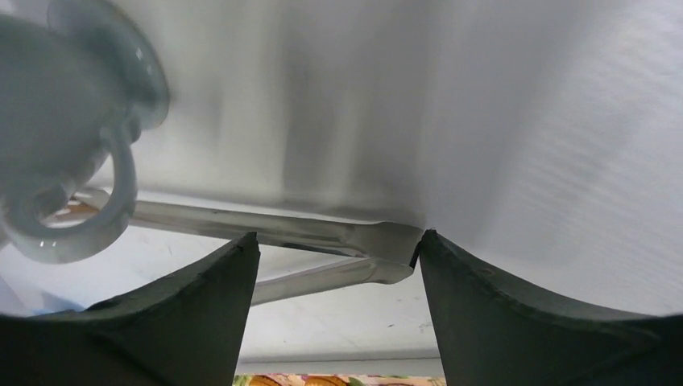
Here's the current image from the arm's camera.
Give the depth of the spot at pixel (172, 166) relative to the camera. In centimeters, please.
~20.1 centimeters
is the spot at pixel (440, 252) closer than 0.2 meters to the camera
yes
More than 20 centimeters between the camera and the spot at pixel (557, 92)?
no
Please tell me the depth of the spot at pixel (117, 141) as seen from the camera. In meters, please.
~0.133 meters
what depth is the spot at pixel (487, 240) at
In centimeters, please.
~14.7 centimeters
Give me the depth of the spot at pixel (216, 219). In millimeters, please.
~204 millimeters
